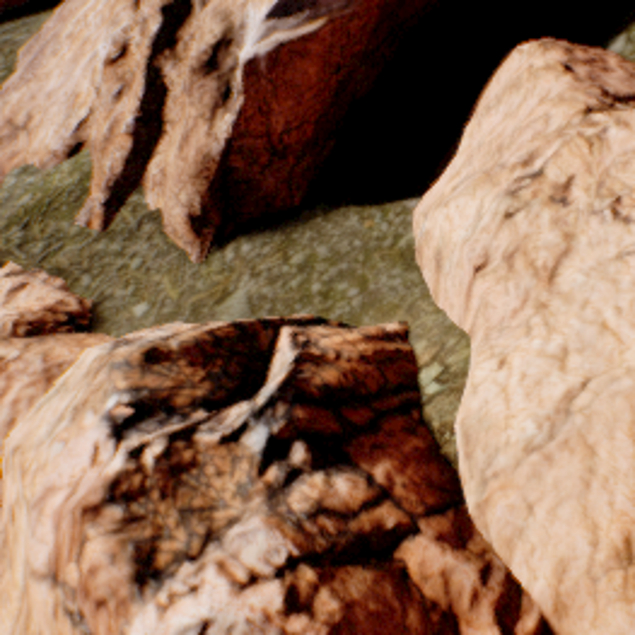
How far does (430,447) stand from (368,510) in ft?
9.30

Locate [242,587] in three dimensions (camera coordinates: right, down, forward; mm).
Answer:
(-1327, 5297, 16016)

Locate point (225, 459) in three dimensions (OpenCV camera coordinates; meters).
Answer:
(-1.89, 3.13, 18.02)

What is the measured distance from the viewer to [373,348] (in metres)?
22.2

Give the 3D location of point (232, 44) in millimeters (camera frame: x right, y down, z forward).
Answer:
(-3111, -10817, 30806)

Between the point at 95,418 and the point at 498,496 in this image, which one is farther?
the point at 95,418

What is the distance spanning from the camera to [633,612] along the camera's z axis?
1394cm

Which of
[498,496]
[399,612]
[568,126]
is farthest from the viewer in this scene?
[568,126]

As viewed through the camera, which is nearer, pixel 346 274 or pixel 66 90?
pixel 346 274

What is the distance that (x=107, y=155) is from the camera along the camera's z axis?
37650mm

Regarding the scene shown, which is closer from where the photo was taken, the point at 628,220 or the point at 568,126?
the point at 628,220

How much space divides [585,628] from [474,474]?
3.99m

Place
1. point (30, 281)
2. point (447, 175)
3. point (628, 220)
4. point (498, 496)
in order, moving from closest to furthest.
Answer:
1. point (498, 496)
2. point (628, 220)
3. point (447, 175)
4. point (30, 281)

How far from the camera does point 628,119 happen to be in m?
19.7

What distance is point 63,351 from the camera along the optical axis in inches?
1184

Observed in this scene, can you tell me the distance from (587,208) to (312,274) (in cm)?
1146

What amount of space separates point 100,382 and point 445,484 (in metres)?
9.16

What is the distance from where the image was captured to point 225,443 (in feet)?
59.7

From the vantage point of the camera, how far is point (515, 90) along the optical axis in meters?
25.3

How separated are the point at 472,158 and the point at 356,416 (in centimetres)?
1055

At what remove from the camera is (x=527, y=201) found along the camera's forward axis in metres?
20.6

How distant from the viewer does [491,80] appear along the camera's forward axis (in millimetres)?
27937

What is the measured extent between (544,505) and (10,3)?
214 ft
